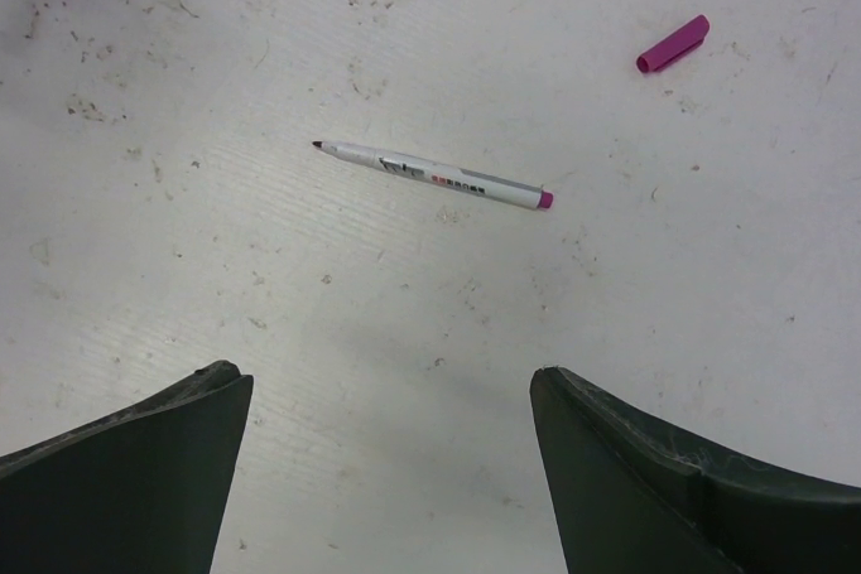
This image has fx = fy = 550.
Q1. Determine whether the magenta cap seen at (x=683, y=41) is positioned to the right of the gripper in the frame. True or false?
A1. True

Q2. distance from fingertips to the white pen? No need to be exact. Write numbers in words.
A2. Seventeen centimetres

